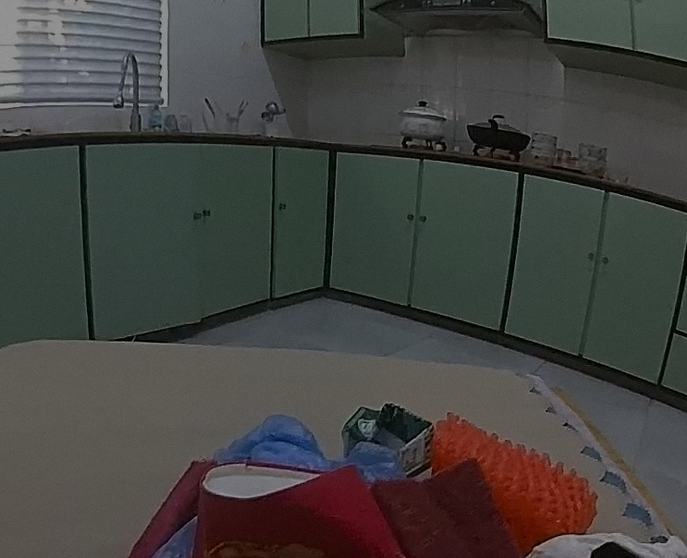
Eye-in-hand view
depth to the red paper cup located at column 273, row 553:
0.15 meters
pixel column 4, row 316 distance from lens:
1.46 meters
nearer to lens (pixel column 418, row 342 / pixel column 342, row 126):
pixel column 418, row 342
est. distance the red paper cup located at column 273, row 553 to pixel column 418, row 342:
2.18 meters
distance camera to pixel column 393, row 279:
2.64 meters
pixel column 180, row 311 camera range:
2.06 meters
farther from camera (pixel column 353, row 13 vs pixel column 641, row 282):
pixel column 353, row 13
